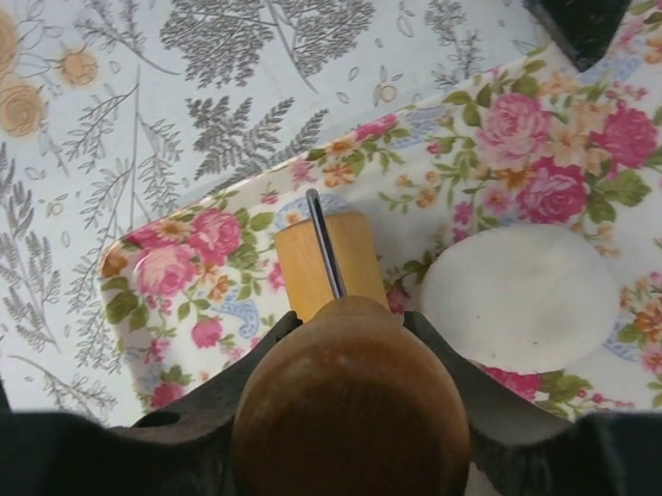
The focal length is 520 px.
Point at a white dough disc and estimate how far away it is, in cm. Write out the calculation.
Pixel: (518, 301)
Endpoints: (420, 298), (618, 298)
Size in the image = 618 - 420 = 198 px
Physical size ~ 8.5 cm
Distance from the camera = focal length * physical size / size in the image = 520 * 8.5 / 198 = 22.3 cm
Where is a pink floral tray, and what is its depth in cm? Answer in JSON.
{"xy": [624, 152], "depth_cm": 22.5}
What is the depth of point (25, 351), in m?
0.27
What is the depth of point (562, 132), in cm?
22.8
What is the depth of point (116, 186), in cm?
26.0
